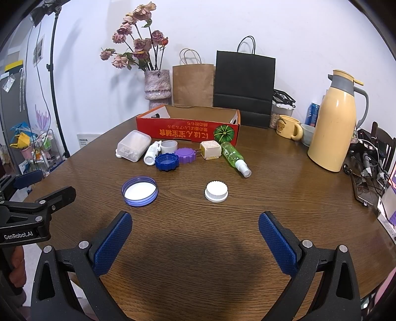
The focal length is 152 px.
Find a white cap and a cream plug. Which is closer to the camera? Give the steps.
White cap: pixel (215, 191), depth ≈ 25.1 cm
Cream plug: pixel (210, 149), depth ≈ 35.5 cm
Compare the depths: 25.1 < 35.5
Answer: white cap
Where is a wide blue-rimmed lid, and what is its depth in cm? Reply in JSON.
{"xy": [139, 190], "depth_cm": 26.7}
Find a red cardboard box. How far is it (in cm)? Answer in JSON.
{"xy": [188, 129], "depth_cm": 43.1}
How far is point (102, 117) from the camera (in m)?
0.89
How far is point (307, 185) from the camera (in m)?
0.28
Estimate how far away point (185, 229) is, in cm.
20.6
